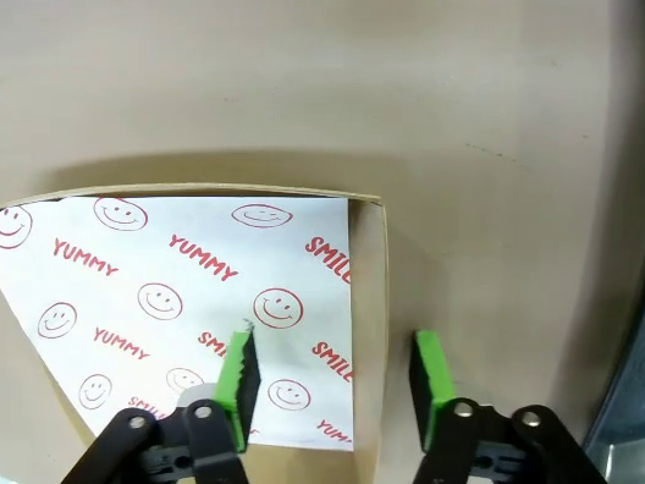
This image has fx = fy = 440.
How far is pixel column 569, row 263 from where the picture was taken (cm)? About 13.9 centimeters.
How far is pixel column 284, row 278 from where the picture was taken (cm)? About 15.3 centimeters.
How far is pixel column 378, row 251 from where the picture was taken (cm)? About 13.0 centimeters.
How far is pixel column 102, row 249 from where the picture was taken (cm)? About 13.9 centimeters.
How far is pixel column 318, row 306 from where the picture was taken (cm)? About 15.7 centimeters.
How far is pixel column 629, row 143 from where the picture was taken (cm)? About 11.9 centimeters.
